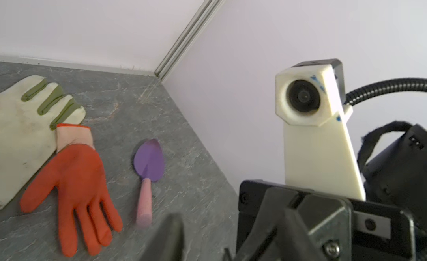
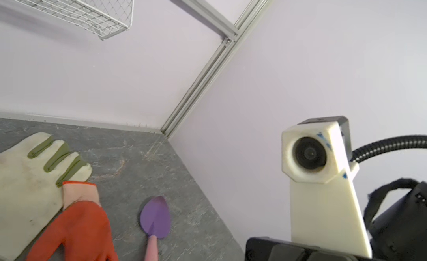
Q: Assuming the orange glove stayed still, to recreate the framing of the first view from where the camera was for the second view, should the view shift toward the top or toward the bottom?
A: toward the bottom
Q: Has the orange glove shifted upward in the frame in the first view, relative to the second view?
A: yes
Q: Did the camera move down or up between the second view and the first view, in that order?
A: down
